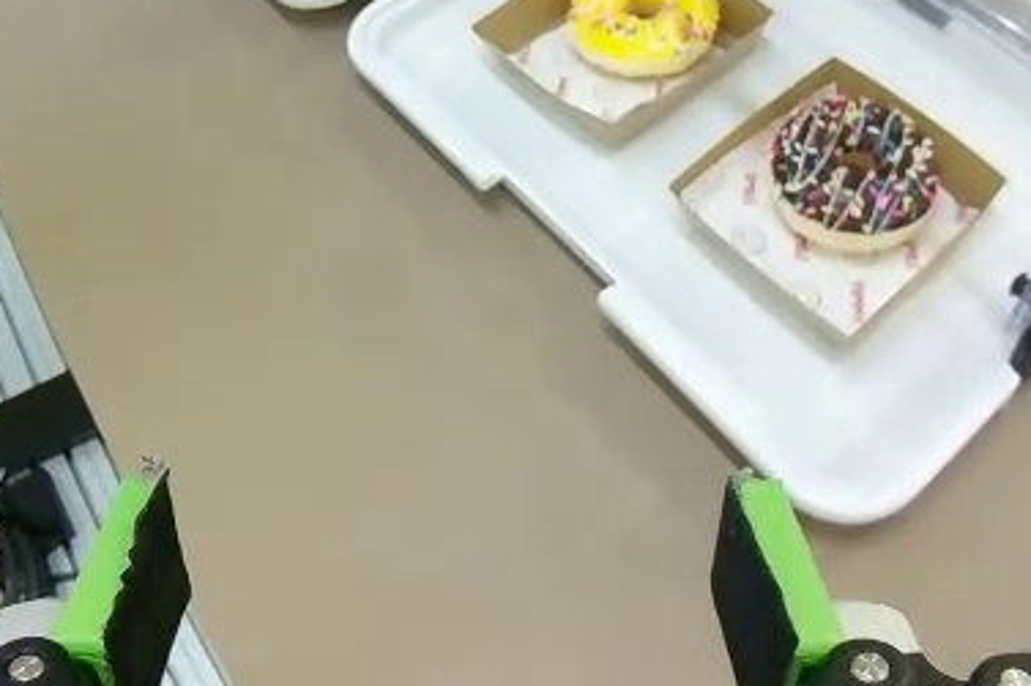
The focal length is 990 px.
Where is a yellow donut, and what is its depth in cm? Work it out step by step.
Location: (646, 15)
Opposite edges: (570, 19), (717, 19)
Span in pixels = 717 - 570 = 147 px
Real span ~ 9.2 cm
Distance from the camera = focal length * real span / span in pixels = 990 * 9.2 / 147 = 62.0 cm
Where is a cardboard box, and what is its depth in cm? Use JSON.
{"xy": [523, 28], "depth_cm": 63.3}
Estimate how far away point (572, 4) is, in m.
0.618
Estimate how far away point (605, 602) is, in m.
0.425
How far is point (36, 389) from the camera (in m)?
0.736
